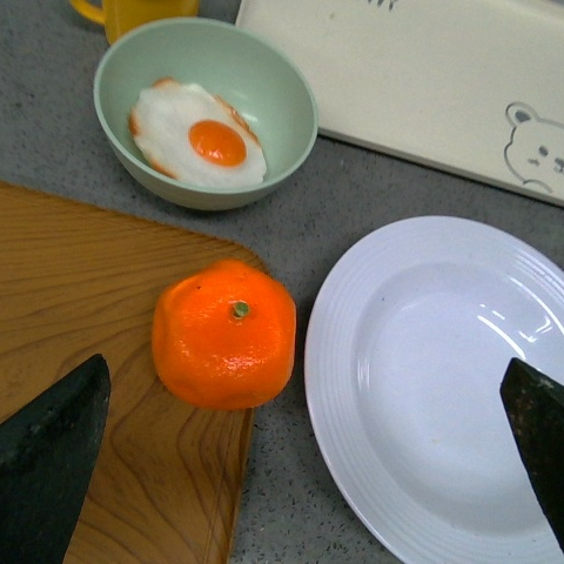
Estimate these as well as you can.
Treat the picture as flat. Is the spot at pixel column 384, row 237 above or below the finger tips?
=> Above.
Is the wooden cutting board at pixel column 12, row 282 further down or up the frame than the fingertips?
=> Up.
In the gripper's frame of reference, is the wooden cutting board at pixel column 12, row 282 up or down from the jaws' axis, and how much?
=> Down: 0.057 m.
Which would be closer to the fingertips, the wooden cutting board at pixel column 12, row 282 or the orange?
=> The orange.
